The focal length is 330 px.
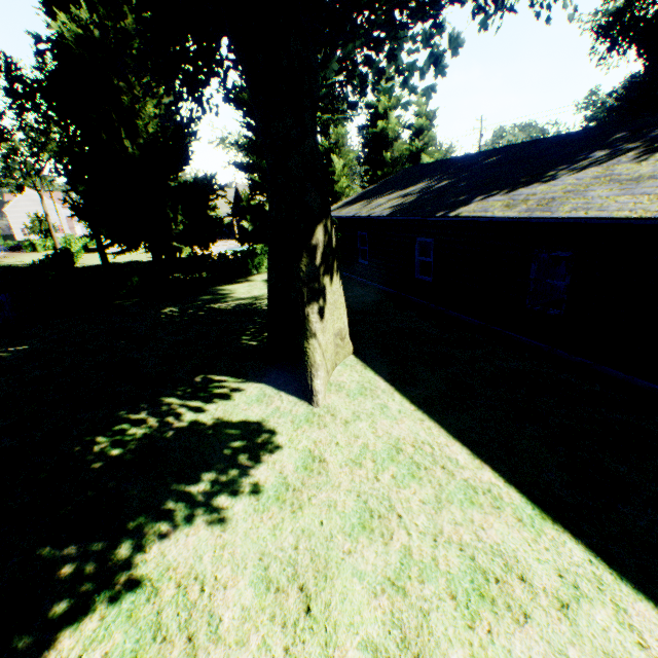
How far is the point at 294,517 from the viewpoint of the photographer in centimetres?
478

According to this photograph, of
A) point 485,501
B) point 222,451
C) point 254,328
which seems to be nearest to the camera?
point 485,501

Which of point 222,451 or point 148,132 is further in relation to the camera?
point 148,132

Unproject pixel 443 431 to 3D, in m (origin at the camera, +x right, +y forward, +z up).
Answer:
(2.18, 6.25, -1.94)

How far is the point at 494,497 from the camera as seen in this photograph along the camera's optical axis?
4.83 metres

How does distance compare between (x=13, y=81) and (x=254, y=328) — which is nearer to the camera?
(x=254, y=328)

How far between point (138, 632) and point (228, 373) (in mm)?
5980

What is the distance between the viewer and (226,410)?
294 inches

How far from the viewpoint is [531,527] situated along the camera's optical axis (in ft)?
14.3

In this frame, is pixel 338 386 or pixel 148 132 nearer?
pixel 338 386

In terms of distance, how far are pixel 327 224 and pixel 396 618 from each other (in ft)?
23.3

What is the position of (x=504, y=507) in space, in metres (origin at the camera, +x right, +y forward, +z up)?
(2.49, 4.66, -2.53)

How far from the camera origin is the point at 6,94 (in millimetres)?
22000

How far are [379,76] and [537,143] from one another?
6389 mm

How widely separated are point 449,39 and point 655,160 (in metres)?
8.72

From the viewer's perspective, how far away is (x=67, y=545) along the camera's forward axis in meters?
4.65

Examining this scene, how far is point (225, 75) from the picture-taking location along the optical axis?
11.1m

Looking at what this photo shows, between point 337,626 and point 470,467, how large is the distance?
3051mm

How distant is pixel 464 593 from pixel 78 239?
249 feet

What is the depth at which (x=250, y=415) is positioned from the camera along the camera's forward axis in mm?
7215

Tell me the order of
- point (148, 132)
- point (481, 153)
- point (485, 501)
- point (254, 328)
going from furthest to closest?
point (148, 132)
point (481, 153)
point (254, 328)
point (485, 501)

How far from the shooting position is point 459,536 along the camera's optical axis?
4328 mm

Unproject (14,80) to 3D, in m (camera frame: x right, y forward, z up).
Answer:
(-21.21, 22.22, 16.77)
